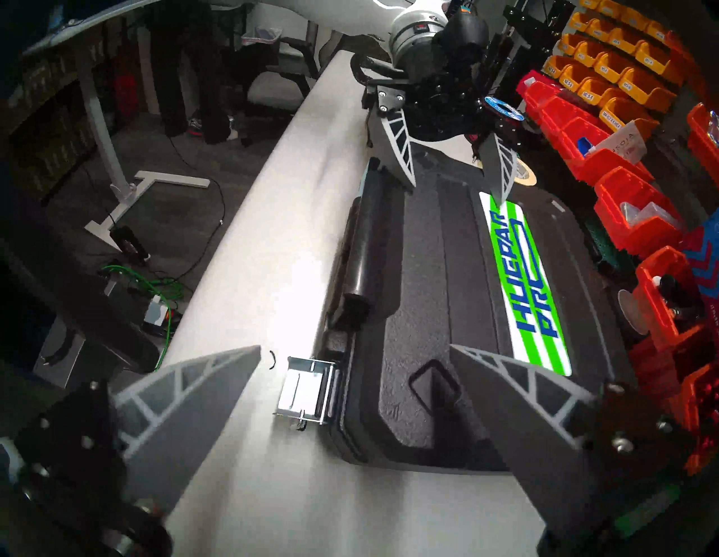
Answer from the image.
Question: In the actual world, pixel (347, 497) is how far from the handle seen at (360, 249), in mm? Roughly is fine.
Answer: approximately 172mm

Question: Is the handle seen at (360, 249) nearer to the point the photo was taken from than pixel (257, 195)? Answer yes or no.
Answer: yes

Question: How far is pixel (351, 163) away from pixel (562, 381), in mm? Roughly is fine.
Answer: approximately 393mm

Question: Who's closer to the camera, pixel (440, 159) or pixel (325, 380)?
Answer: pixel (325, 380)

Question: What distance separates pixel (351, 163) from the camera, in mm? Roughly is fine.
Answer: approximately 401mm

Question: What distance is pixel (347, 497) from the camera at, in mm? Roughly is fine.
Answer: approximately 174mm

